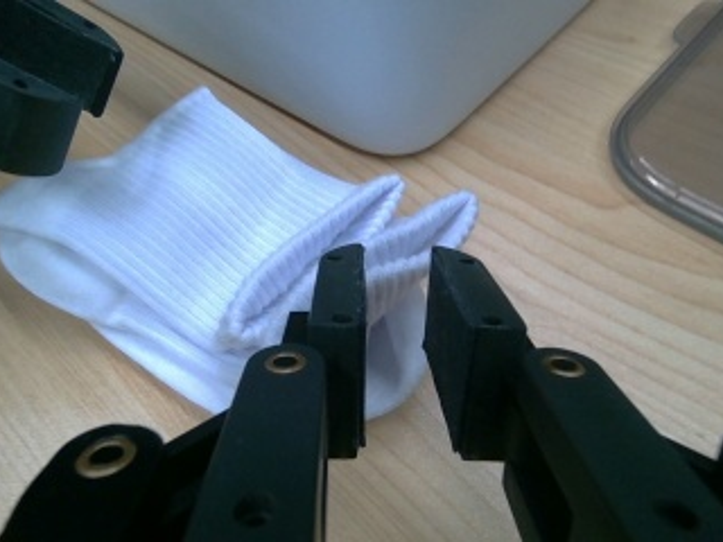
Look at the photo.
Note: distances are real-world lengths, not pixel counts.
Question: Quick check: how far is the spot at <504, 123> from the spot at <615, 152>? Spell it out.
Answer: Five centimetres.

Question: hey which is further back, the spot at <59, 294> or the spot at <477, 464>
Answer: The spot at <59, 294>.

Question: Range to the spot at <389, 242>? Spell it out.
Answer: Fourteen centimetres.

Question: How far is the spot at <615, 152> from me, looking through this camera? Spell it out.
Answer: Twenty centimetres.

